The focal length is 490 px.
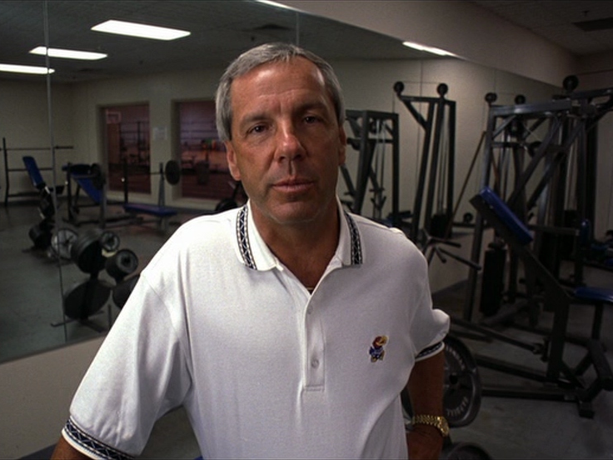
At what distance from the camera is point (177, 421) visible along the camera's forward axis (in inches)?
98.5

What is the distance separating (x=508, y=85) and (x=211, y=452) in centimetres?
545

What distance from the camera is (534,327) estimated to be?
359 cm

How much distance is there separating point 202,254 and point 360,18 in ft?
9.25

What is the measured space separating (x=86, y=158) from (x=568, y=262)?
19.5ft

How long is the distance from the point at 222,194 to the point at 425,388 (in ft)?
9.44

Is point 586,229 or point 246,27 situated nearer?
point 246,27

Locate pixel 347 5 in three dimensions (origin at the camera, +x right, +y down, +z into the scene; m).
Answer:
(0.25, -1.37, 3.02)

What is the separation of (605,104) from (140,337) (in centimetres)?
402

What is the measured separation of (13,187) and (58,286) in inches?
39.0

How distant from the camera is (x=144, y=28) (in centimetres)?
267

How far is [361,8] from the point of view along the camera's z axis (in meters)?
3.15

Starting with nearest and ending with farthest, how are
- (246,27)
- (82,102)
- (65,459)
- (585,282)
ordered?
(65,459) → (82,102) → (246,27) → (585,282)

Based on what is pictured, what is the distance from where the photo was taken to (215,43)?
2980 millimetres

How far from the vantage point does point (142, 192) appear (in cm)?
330

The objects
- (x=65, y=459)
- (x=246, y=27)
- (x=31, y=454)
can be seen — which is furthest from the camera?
(x=246, y=27)

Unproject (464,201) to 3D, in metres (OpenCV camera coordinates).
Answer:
(1.67, -0.31, 5.35)

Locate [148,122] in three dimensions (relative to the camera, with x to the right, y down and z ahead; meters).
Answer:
(-1.01, -0.69, 3.10)

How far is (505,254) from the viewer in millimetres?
4070

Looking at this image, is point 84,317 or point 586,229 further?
point 586,229

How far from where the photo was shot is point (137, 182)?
327 cm

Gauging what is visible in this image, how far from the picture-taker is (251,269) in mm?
742

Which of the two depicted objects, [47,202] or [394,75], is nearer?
[47,202]
